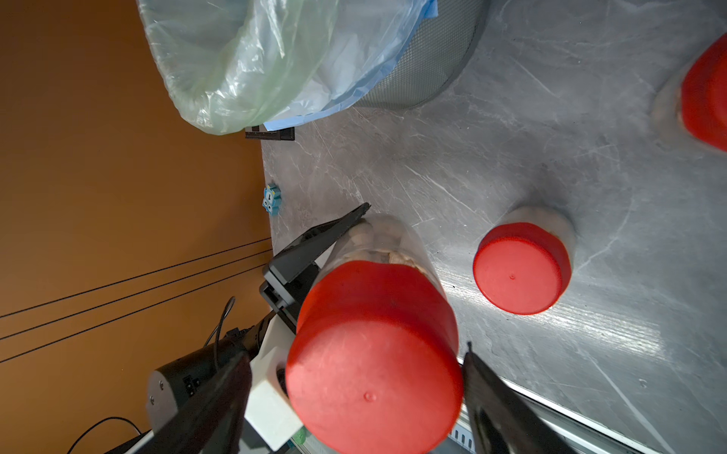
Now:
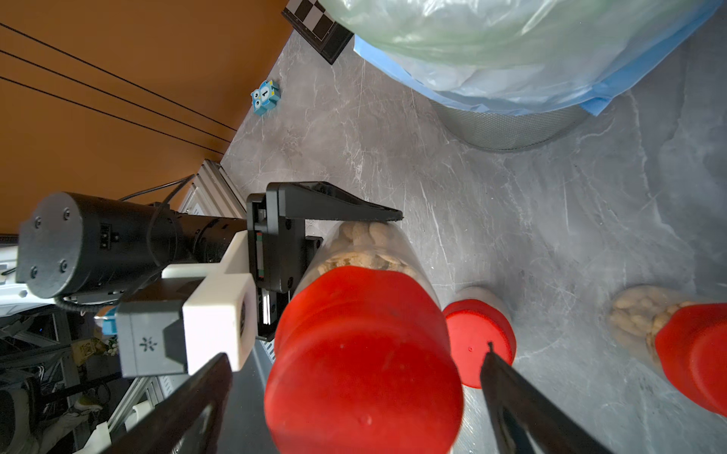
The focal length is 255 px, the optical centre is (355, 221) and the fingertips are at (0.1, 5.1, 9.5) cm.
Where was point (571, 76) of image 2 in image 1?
[390, 13]
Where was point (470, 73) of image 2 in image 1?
[317, 84]
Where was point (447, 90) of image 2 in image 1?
[328, 102]
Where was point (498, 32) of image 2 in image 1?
[277, 62]
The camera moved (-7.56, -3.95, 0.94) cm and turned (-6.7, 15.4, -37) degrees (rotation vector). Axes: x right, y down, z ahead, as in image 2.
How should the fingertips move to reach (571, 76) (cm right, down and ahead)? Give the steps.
In image 1: (390, 13)
Lens distortion: small, but non-square pixels can throw off triangulation
Estimated depth ≈ 16.3 cm
Right of the camera ≈ 13.9 cm
Down from the camera ≈ -8.7 cm
Offset = (right, down, depth) - fingertips = (13.9, -8.7, 16.3) - (0.1, 5.1, 9.5) = (13.8, -13.8, 6.8) cm
Between the fingers? no
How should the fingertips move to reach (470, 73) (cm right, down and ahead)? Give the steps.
In image 1: (317, 84)
Lens distortion: small
With the camera's turn undone = (317, 84) rotated by (6.7, -15.4, 37) degrees = (356, 23)
Disparity in x = 356 - 470 = -114 px
Pixels from centre = 356 - 355 = 1 px
Depth = (focal length * move right - pixels from centre * move ahead) / disparity = (255 * (-7.56) - 1 * 0.94) / (-114) = (-1927.8 - 0.94) / (-114) = -1928.74 / (-114) = 16.9 cm
Right of the camera ≈ 7.6 cm
Down from the camera ≈ -9.2 cm
Offset = (right, down, depth) - fingertips = (7.6, -9.2, 16.9) - (0.1, 5.1, 9.5) = (7.5, -14.3, 7.4) cm
Between the fingers? no
